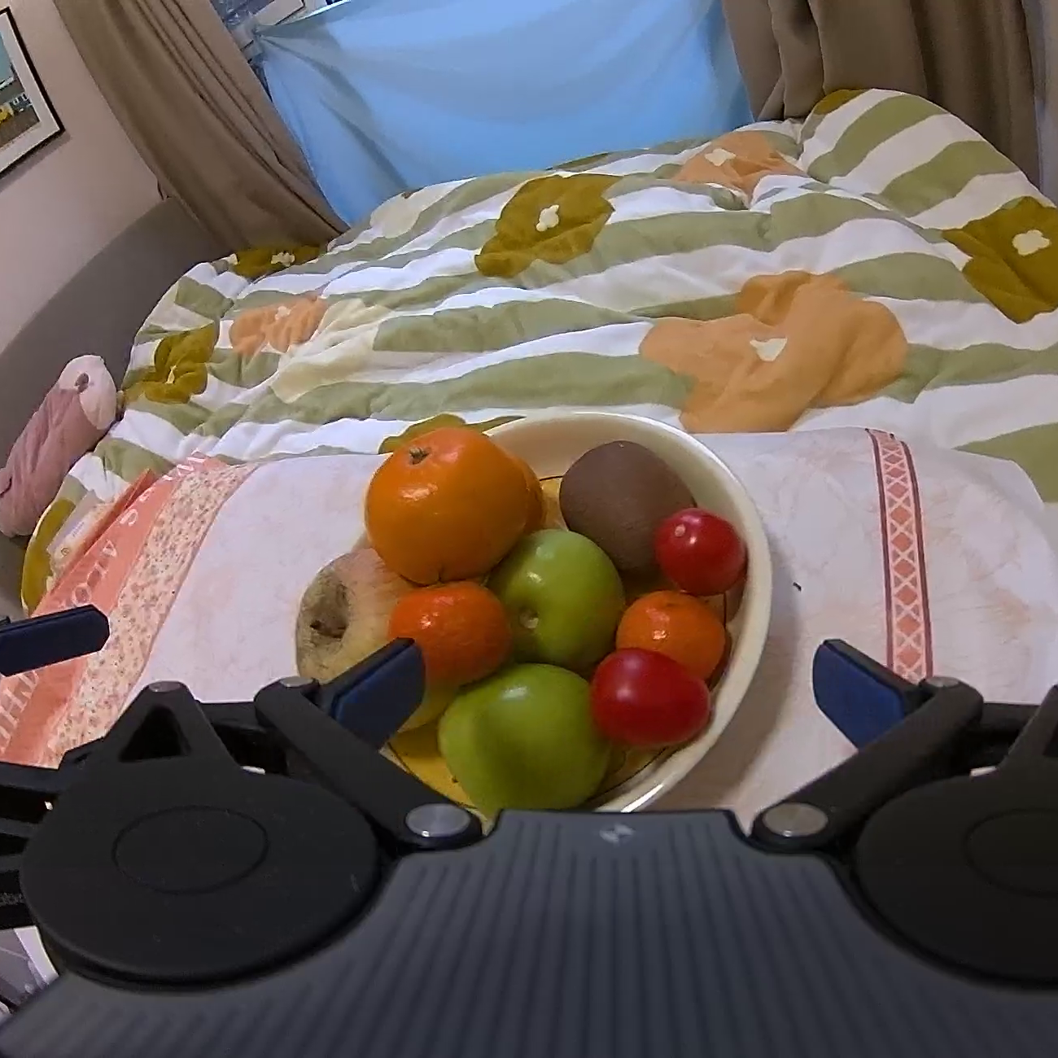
Q1. For someone facing the camera, would it be right to tell them the brown kiwi is on their left compared to the large orange located at (447, 504)?
A1. Yes.

Q2. Tap the small mandarin located at (451, 631) on its left side, camera view. Does the small mandarin located at (451, 631) end up farther or closer, relative to the brown kiwi?
A2. Closer.

Q3. Which way should the russet apple slide to get farther from the centre of the photo, left or right?
A3. Left.

Q4. If a spotlight sweeping sideways lit the red tomato located at (650, 698) first and then the small mandarin located at (451, 631), which way was it moving, right or left?
A4. Left.

Q5. When the russet apple is pulled away from the red tomato located at (650, 698), which side of the russet apple goes last, left or right?
A5. Right.

